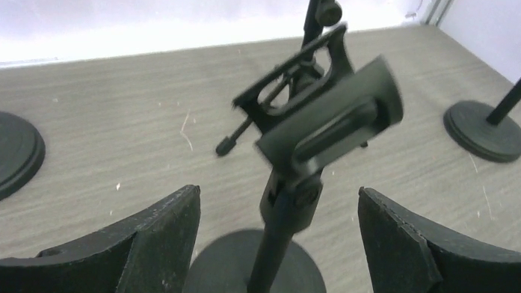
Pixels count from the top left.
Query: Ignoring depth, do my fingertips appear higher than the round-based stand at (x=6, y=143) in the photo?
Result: No.
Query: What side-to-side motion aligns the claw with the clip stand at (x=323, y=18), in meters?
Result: Right 0.035 meters.
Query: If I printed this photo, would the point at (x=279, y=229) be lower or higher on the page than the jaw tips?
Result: Lower.
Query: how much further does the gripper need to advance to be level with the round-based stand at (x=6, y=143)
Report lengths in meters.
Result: 0.111 meters.
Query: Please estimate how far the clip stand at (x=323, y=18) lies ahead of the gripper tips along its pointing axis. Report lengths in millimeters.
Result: 180 millimeters.
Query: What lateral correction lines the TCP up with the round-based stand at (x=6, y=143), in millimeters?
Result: Left 247 millimeters.
